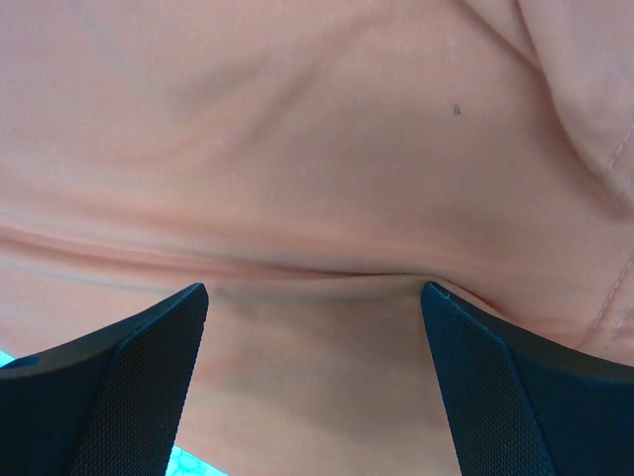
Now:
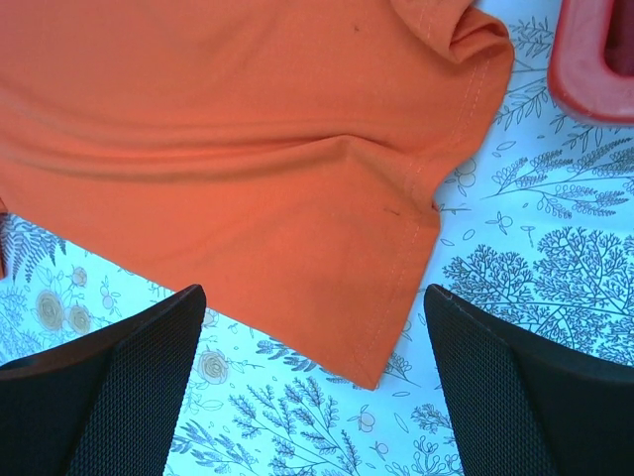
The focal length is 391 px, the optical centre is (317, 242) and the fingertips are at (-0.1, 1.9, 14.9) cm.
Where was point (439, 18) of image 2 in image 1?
out of view
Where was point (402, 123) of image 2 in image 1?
[524, 277]
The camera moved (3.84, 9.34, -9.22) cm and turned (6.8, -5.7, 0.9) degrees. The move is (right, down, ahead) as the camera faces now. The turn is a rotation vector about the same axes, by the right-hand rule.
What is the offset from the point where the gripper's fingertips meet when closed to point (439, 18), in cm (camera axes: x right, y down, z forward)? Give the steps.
In image 1: out of view, so can't triangulate
Depth by eye: about 18.2 cm
Right of the camera: about 5.8 cm
Down from the camera: about -10.6 cm
Offset = (right, down, depth) - fingertips = (5.8, -10.6, 18.2) - (-0.1, 1.9, 14.9) = (5.9, -12.5, 3.3) cm
Would closing now pinch that exact spot? no
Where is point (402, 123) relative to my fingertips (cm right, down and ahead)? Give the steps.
In image 1: (524, 277)
Lens distortion: small
Without the rotation = (524, 277) rotated by (-6.8, 5.7, -0.9) degrees = (582, 324)
Shift in y = 324 - 123 = 201 px
Pixels from centre = 324 - 242 = 82 px
Depth = (focal length * move down - pixels from centre * move ahead) / shift = (391 * 9.34 - 82 * (-9.22)) / 201 = (3651.94 - (-756.04)) / 201 = 4407.98 / 201 = 21.9 cm
Right of the camera = (x - centre x) * depth / focal length = (402 - 317) * 21.9 / 391 = 4.8 cm
Down from the camera = (y - centre y) * depth / focal length = (123 - 242) * 21.9 / 391 = -6.7 cm
Offset = (right, down, depth) - fingertips = (4.8, -6.7, 21.9) - (-0.1, 1.9, 14.9) = (4.9, -8.6, 7.0) cm
Would closing now pinch that exact spot? no
